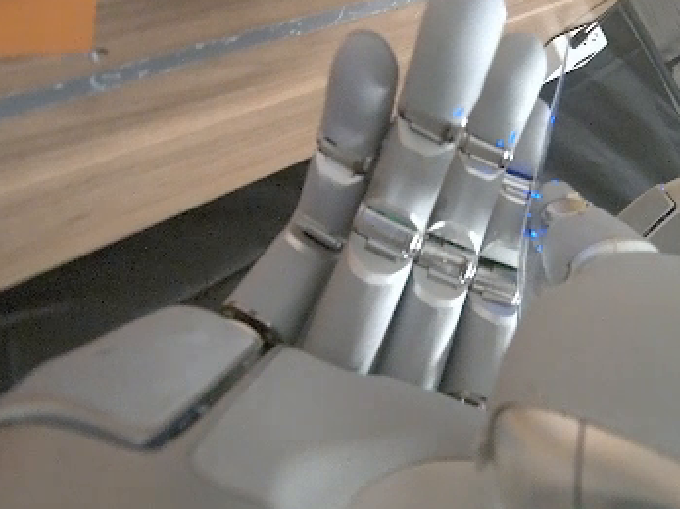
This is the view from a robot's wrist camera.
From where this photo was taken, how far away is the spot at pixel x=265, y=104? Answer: ~45.0 cm
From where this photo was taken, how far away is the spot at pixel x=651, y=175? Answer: ~76.7 cm
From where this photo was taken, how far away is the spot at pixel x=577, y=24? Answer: ~74.0 cm
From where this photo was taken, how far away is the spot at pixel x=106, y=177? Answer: ~42.9 cm
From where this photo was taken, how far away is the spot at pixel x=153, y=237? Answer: ~58.3 cm
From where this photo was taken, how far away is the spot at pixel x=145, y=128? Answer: ~39.3 cm
